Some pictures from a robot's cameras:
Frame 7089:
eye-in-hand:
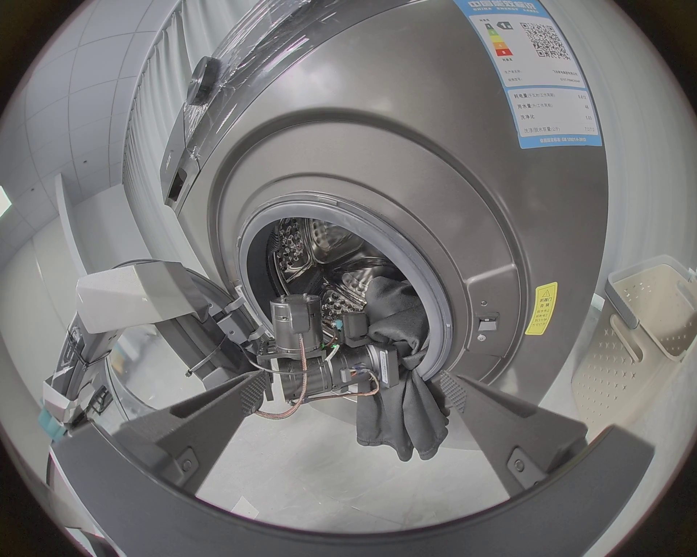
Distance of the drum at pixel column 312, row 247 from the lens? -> 594 millimeters
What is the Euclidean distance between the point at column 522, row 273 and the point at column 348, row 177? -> 151 millimeters
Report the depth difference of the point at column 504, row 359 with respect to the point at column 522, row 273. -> 43 millimeters
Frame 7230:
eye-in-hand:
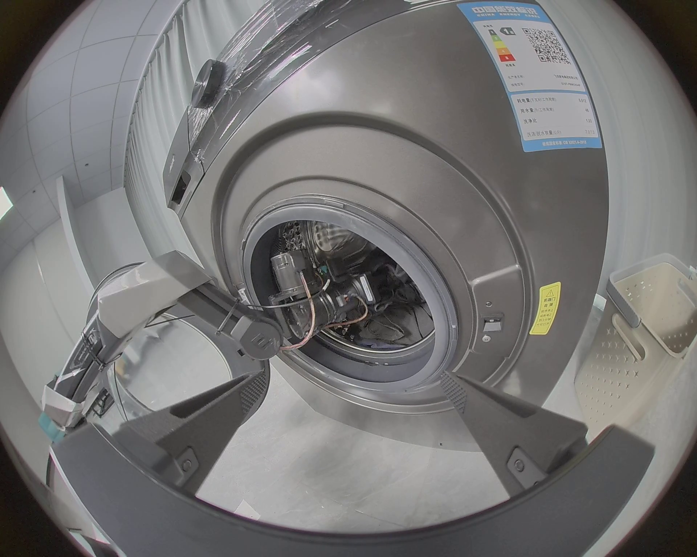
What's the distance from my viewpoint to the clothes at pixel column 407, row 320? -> 344 millimeters
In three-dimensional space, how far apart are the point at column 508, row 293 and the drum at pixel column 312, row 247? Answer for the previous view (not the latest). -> 542 millimeters
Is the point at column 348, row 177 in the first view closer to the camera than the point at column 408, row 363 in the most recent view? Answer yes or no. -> Yes
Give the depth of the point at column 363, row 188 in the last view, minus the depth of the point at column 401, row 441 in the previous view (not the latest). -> -89 millimeters
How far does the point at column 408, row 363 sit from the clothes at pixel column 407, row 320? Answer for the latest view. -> 86 millimeters
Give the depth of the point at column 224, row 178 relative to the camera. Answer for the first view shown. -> 187 millimeters
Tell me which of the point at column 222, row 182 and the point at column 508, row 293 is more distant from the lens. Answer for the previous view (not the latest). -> The point at column 222, row 182
